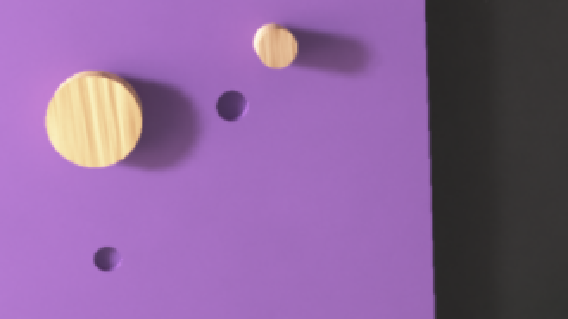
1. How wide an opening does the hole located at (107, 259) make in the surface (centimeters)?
0.9
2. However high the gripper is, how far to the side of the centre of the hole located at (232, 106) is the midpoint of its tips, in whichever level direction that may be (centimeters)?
2.1
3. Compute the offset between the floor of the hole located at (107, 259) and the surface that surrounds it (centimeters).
0.3
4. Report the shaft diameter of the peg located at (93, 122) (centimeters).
3.0
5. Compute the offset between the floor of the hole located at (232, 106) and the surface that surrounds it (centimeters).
0.4
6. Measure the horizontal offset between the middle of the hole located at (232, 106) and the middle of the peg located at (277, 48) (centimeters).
2.5
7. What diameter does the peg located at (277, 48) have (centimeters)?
1.3
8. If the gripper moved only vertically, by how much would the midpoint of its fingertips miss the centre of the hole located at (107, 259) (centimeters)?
5.5
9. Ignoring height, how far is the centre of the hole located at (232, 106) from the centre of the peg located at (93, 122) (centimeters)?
4.5
